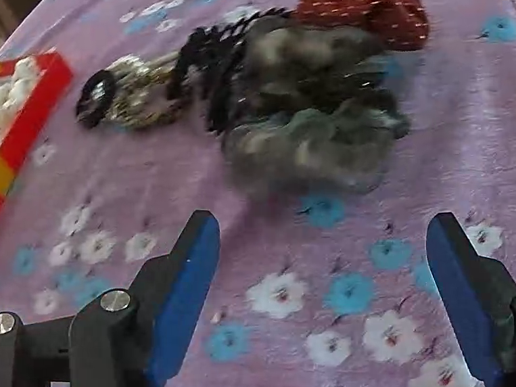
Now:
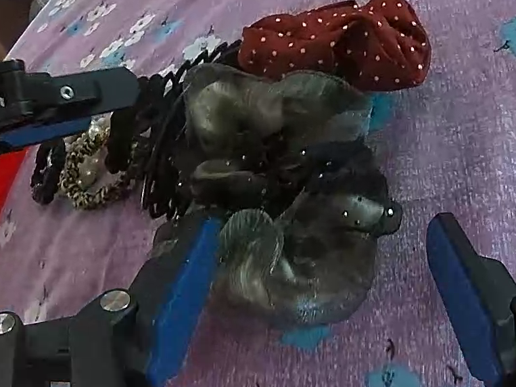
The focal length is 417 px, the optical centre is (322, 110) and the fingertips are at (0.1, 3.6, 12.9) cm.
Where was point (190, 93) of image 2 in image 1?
[255, 35]
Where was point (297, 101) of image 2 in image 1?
[345, 43]
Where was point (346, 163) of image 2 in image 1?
[377, 86]
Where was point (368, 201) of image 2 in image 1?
[388, 115]
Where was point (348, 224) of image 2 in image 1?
[376, 124]
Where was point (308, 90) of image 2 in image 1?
[352, 37]
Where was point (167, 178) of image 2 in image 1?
[228, 97]
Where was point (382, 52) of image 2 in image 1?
[398, 23]
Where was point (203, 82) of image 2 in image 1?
[268, 28]
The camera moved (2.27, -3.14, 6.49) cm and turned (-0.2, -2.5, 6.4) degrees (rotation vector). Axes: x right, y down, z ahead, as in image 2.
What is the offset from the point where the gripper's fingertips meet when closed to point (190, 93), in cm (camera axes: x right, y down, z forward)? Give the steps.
In image 1: (255, 35)
Lens distortion: small
Corrected for the turn = (255, 35) rotated by (0.2, 2.5, -6.4) degrees = (266, 41)
Shift in x = 266 − 190 = 76 px
Pixels from centre = 266 − 322 = -56 px
Depth = (focal length × move right − pixels from centre × move ahead) ÷ shift = (417 × 2.27 − (-56) × 6.49) ÷ 76 = (946.59 − (-363.44)) ÷ 76 = 1310.03 ÷ 76 = 17.2 cm
Right of the camera ≈ -5.6 cm
Down from the camera ≈ -0.7 cm
Offset = (right, down, depth) − fingertips = (-5.6, -0.7, 17.2) − (0.1, 3.6, 12.9) = (-5.7, -4.3, 4.3) cm
Would closing now pinch that exact spot? no
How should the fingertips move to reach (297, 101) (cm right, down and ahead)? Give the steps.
In image 1: (345, 43)
Lens distortion: small
Corrected for the turn = (345, 43) rotated by (0.2, 2.5, -6.4) degrees = (356, 38)
Shift in y = 38 − 101 = -63 px
Pixels from centre = 38 − 110 = -72 px
Depth = (focal length × move down − pixels from centre × move ahead) ÷ shift = (417 × (-3.14) − (-72) × 6.49) ÷ (-63) = (-1309.38 − (-467.28)) ÷ (-63) = -842.1 ÷ (-63) = 13.4 cm
Right of the camera = (x − centre x) × depth ÷ focal length = (297 − 322) × 13.4 ÷ 417 = -0.8 cm
Down from the camera = (y − centre y) × depth ÷ focal length = (101 − 110) × 13.4 ÷ 417 = -0.3 cm
Offset = (right, down, depth) − fingertips = (-0.8, -0.3, 13.4) − (0.1, 3.6, 12.9) = (-0.9, -3.9, 0.5) cm
Would closing now pinch that exact spot? no
